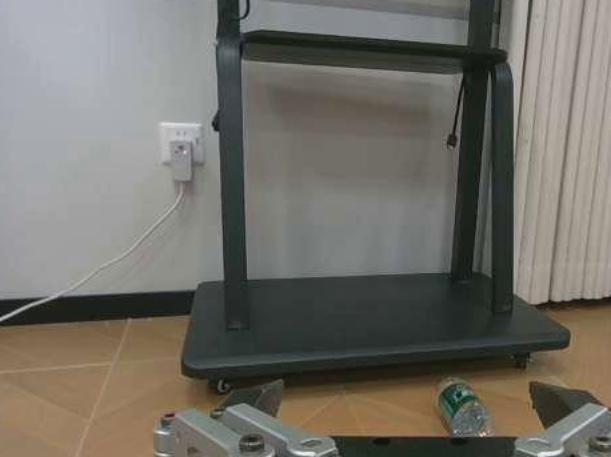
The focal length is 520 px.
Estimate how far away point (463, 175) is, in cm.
118.2
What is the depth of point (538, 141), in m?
1.197
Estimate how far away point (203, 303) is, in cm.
104.0
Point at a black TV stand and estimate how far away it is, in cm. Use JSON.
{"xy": [268, 327], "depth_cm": 94.4}
